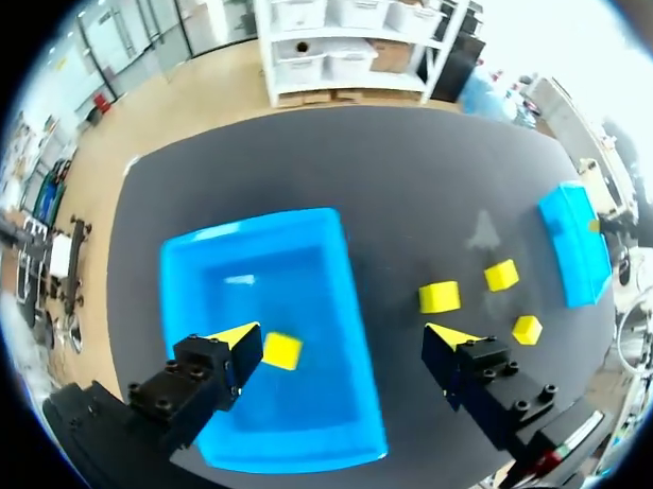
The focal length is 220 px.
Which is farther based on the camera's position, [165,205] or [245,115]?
[245,115]

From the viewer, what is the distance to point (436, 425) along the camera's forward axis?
180mm

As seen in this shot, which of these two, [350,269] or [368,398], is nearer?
[368,398]

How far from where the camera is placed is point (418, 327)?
0.727ft

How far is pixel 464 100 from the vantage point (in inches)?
49.33

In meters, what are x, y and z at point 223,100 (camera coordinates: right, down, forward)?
(-0.829, -1.124, 1.351)

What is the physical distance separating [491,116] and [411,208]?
1578 mm

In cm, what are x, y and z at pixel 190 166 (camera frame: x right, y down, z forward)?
(-21.2, -12.0, 28.5)

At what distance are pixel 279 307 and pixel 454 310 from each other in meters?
0.201

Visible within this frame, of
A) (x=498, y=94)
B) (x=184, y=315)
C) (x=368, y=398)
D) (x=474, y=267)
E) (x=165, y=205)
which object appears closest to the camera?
(x=368, y=398)

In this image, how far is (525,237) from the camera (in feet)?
0.840

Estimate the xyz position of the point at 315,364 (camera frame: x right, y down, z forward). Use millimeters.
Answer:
(-13, 124, 208)

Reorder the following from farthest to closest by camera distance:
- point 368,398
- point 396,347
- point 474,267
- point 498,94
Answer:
point 498,94 > point 474,267 > point 396,347 > point 368,398

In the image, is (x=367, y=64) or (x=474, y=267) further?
(x=367, y=64)

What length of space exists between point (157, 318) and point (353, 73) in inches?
59.60

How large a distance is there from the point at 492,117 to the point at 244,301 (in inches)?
70.07

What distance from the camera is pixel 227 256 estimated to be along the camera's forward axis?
22.1cm

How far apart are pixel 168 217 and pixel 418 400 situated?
39.9 cm

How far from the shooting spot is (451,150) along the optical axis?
0.300m

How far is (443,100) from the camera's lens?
1312mm

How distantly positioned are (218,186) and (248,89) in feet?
5.433

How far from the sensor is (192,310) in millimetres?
199

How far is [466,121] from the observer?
1.075 ft
